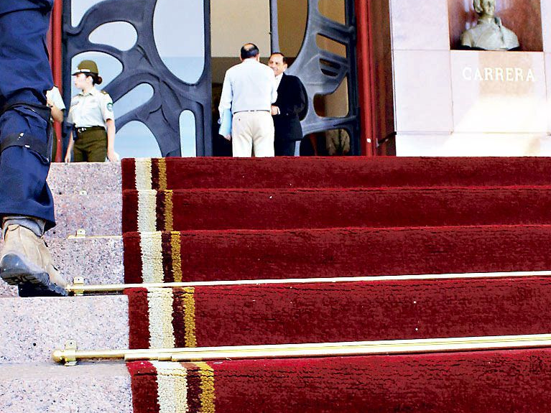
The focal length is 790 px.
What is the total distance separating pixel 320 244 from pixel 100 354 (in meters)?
0.83

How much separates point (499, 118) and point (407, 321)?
5326mm

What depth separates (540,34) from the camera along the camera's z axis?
23.8ft

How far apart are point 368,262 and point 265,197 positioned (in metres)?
0.60

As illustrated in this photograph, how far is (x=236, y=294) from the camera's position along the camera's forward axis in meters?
2.12

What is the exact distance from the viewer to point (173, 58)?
7.83 metres

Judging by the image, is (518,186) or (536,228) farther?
(518,186)

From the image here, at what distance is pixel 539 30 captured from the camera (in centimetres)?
729

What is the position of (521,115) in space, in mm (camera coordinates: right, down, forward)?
(2178, -802, 7122)

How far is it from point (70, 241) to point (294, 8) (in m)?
6.01

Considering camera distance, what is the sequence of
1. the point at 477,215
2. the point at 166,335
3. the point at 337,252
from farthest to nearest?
the point at 477,215, the point at 337,252, the point at 166,335

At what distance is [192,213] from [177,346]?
922 mm

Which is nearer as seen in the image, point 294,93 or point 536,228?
point 536,228

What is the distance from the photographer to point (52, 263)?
2319 millimetres

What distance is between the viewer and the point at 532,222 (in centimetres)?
306

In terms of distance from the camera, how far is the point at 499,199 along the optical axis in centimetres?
308

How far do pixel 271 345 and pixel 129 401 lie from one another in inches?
17.1

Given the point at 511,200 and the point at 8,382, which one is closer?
the point at 8,382

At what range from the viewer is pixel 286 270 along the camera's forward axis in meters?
2.48

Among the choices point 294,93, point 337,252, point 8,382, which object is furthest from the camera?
point 294,93

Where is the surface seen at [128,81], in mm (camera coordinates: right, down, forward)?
(-1419, -1204, 7639)

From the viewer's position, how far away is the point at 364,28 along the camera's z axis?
7820 mm

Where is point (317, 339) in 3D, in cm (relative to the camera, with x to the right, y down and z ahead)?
(11, 35, 211)
